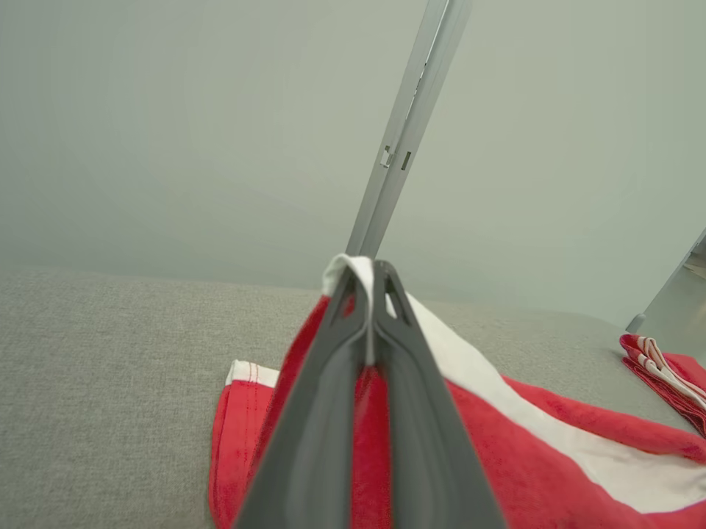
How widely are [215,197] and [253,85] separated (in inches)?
7.42

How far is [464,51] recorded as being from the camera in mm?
586

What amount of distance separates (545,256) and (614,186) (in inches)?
8.86

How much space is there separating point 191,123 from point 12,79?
0.737 feet

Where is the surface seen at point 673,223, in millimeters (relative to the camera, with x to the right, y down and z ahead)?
(880, -112, 945)

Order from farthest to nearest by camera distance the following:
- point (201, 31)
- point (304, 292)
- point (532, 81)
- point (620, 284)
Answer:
point (620, 284) > point (532, 81) > point (201, 31) > point (304, 292)

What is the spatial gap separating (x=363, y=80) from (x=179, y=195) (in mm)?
351

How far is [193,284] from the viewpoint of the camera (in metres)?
0.353

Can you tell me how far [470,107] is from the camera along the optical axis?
64.0 cm

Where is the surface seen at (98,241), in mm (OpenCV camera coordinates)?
(-416, -38, 573)

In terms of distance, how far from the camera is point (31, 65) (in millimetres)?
436

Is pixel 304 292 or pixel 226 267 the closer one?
pixel 304 292

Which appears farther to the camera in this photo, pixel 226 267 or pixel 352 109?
pixel 226 267

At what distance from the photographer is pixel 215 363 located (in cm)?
26.1

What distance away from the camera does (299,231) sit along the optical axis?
665 mm

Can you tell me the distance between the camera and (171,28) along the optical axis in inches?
18.08

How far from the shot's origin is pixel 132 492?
0.574 feet

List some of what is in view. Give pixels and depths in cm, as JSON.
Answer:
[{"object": "metal post", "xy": [406, 125], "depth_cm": 62.7}]
